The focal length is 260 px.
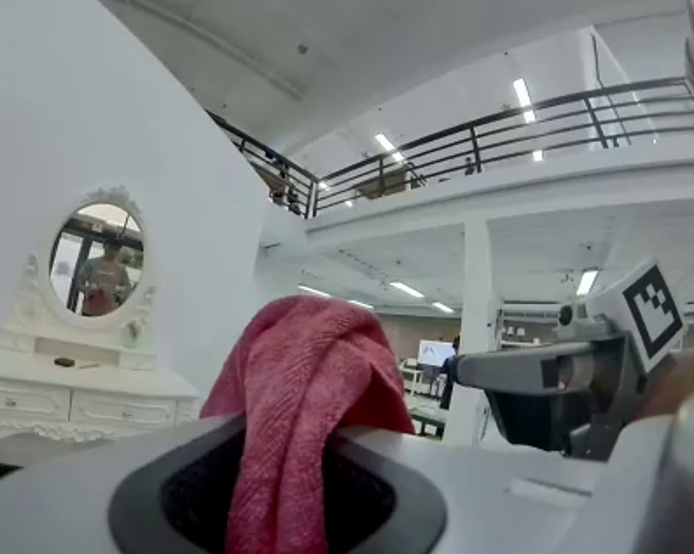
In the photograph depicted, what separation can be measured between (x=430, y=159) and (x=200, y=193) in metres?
3.351

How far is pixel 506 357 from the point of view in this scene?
18.5 cm

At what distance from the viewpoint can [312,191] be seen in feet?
14.887

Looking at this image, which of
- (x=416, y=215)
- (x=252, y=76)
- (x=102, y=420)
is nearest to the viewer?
(x=102, y=420)

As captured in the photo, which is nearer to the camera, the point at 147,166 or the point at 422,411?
the point at 147,166

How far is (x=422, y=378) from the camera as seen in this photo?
23.519ft

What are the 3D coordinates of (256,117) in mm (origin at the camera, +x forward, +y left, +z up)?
(5536, 1986, 3898)

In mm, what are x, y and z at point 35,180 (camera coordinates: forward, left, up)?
(634, 1398, 489)

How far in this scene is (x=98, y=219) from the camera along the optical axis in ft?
2.991

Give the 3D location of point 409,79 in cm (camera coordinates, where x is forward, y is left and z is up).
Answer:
(407.3, -125.9, 334.4)

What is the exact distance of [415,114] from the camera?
496.9 centimetres

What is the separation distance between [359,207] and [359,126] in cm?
283.0

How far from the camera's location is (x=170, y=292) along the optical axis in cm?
120.7

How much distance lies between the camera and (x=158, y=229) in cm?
115.9

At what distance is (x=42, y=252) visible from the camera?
0.663 metres

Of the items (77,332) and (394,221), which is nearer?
(77,332)

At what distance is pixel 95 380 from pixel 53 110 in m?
1.398

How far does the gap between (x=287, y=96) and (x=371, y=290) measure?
193.18 inches

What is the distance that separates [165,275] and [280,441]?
1467mm

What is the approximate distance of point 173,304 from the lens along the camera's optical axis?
1.219 meters

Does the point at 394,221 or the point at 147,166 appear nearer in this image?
the point at 147,166

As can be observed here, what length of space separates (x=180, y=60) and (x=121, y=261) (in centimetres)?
557.9

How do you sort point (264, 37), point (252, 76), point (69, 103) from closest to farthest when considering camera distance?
point (69, 103)
point (264, 37)
point (252, 76)
